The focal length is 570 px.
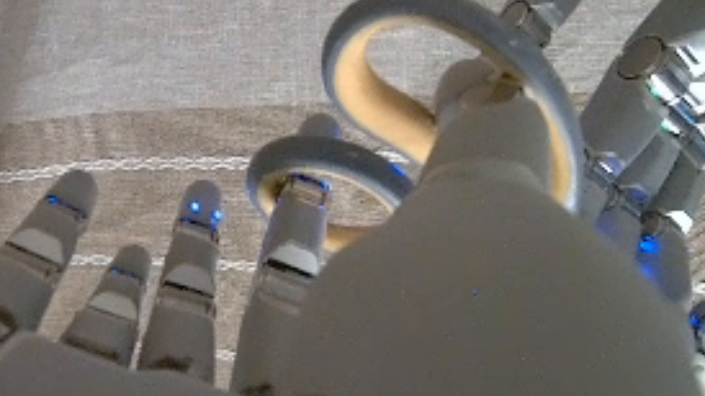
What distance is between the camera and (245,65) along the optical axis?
1.859 ft

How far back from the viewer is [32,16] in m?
0.568

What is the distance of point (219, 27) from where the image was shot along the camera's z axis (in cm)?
55.8

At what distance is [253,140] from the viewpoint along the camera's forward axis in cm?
58.6

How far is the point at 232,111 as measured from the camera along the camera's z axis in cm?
57.9

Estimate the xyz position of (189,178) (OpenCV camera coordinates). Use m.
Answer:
(-0.179, -0.019, 0.600)

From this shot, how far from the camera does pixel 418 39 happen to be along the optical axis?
55.2 centimetres

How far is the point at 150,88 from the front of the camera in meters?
0.578

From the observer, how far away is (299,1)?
1.799 feet

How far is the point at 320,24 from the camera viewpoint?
21.74 inches
